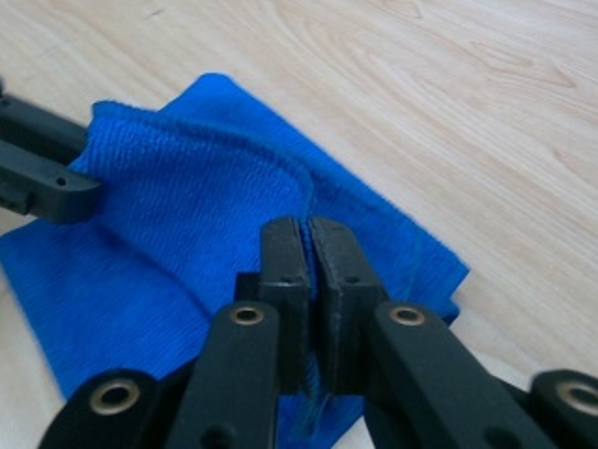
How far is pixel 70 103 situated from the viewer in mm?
240

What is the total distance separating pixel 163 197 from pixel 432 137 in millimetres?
139

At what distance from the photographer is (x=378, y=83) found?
0.777 ft

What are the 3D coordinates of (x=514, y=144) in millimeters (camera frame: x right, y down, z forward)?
(105, -39, 207)

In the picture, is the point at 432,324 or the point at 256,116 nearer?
the point at 432,324

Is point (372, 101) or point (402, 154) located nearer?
point (402, 154)

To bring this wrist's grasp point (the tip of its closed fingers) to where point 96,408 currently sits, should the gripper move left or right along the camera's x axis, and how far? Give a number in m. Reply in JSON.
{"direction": "left", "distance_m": 0.026}

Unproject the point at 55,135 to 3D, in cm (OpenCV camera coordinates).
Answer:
(-8.4, -3.1, 13.3)

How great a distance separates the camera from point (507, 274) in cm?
17.1

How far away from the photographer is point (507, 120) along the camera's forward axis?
217 millimetres

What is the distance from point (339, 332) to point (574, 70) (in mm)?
239

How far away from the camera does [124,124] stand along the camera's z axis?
0.120 meters

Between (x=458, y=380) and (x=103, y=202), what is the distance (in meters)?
0.129

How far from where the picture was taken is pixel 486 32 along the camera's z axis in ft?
0.844

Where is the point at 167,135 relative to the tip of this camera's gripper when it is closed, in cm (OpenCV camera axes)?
(-3.9, -3.3, 0.4)

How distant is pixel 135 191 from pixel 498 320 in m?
0.144

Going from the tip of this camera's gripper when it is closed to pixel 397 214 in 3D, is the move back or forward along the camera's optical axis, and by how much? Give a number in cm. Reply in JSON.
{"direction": "forward", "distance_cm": 5.2}

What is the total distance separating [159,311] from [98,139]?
0.238ft

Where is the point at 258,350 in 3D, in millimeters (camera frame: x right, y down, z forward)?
(-6, 19, 60)

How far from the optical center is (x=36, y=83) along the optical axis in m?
0.253

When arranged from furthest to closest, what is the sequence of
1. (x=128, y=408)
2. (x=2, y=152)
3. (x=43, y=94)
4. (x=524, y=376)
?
(x=43, y=94), (x=524, y=376), (x=2, y=152), (x=128, y=408)

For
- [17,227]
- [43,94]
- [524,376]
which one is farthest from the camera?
[43,94]

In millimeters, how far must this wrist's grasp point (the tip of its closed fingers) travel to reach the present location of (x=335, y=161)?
97

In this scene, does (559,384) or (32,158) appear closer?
(559,384)

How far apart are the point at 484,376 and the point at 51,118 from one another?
147mm

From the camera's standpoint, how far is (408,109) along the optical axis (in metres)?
0.224

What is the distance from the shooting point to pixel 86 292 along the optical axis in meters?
0.167
